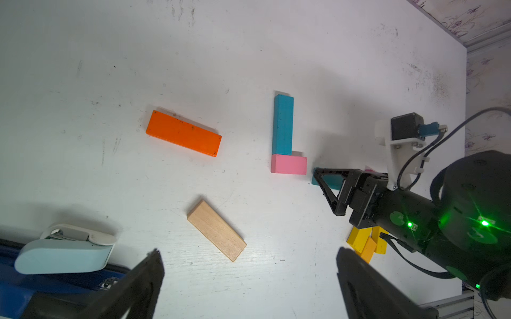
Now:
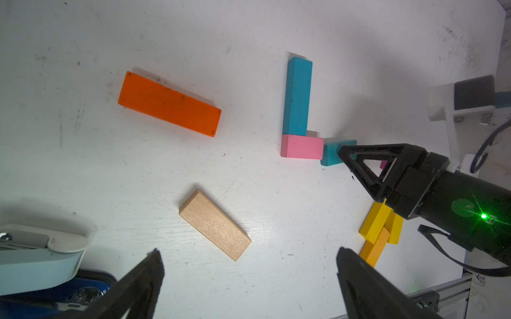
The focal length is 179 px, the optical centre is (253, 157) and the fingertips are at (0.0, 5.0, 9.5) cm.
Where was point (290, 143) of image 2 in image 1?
[277, 161]
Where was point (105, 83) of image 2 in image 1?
[136, 119]
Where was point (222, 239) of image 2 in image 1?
[222, 242]
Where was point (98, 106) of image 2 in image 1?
[130, 135]
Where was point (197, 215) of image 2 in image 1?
[201, 220]
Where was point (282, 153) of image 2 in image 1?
[272, 169]
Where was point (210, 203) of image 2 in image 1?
[212, 211]
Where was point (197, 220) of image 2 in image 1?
[201, 224]
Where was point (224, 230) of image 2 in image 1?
[223, 234]
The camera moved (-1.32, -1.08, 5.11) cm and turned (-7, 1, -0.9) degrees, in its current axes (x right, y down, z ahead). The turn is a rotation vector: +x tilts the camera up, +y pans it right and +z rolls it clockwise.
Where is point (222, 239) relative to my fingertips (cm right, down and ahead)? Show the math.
In image 1: (222, 242)
Lens distortion: small
With the camera's turn undone = (222, 242) rotated by (7, -1, 0.9) degrees = (219, 216)
Parallax in y = 216 - 239 = -23 px
Pixels from centre = 216 - 157 = 59 px
Depth = (focal length · move down - pixels from centre · move ahead) / parallax = (179 · (-1.08) - 59 · 5.11) / (-23) = (-193.32 - 301.49) / (-23) = -494.81 / (-23) = 21.5 cm
Right of the camera ≈ -3.6 cm
Down from the camera ≈ 9.3 cm
Offset = (right, down, depth) - fingertips = (-3.6, 9.3, 21.5) - (0.0, 5.0, 9.5) = (-3.6, 4.3, 12.0) cm
Would the fingertips close on that exact spot? no
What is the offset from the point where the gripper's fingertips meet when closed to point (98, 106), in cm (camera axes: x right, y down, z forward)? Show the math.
In image 1: (130, 135)
Lens distortion: small
With the camera's turn undone = (130, 135) rotated by (7, -1, 0.9) degrees = (123, 110)
Parallax in x = 123 - 98 = 25 px
Pixels from centre = 123 - 253 = -130 px
Depth = (focal length · move right - pixels from centre · move ahead) / parallax = (179 · (-1.32) - (-130) · 5.11) / 25 = (-236.28 - (-664.3)) / 25 = 428.02 / 25 = 17.1 cm
Right of the camera ≈ -14.8 cm
Down from the camera ≈ -4.5 cm
Offset = (right, down, depth) - fingertips = (-14.8, -4.5, 17.1) - (0.0, 5.0, 9.5) = (-14.8, -9.5, 7.6) cm
Would the fingertips close on that exact spot? no
